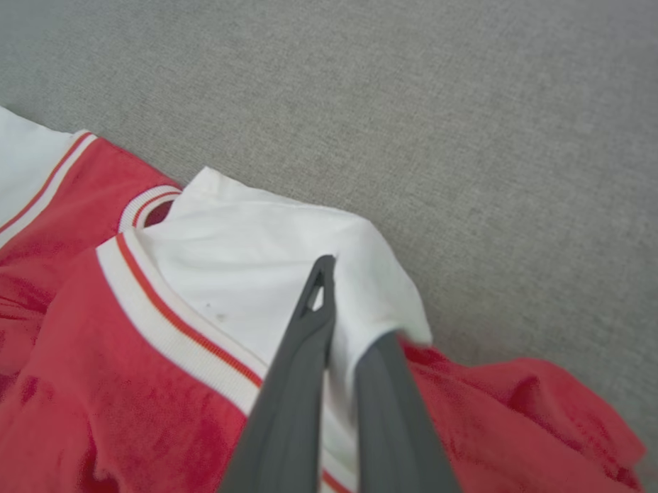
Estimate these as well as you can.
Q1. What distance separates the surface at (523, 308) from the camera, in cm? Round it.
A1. 14

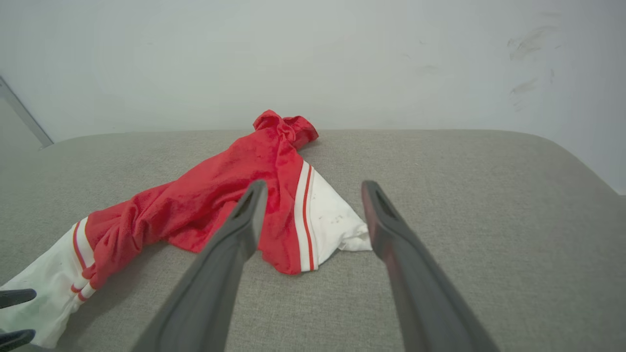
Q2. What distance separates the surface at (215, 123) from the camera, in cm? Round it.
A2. 67

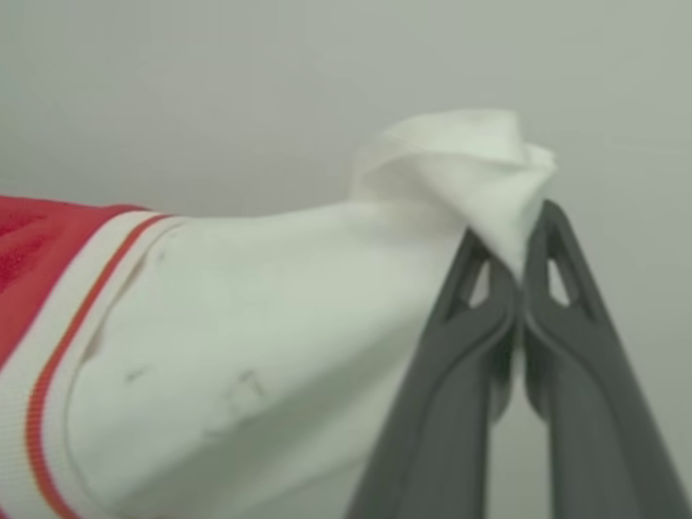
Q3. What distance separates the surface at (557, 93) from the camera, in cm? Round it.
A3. 30

